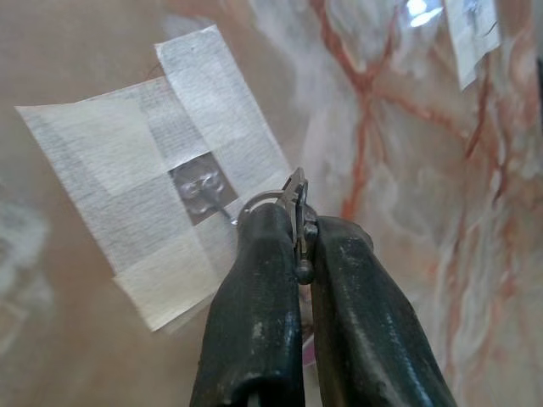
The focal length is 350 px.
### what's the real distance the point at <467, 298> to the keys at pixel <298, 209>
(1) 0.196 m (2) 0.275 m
2

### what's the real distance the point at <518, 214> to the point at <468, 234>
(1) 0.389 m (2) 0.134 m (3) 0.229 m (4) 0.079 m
2

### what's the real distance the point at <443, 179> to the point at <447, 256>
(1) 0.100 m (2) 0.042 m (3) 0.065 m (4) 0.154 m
3

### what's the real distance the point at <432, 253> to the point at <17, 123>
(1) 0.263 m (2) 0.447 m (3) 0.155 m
1

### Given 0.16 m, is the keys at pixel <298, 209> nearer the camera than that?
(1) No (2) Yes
2

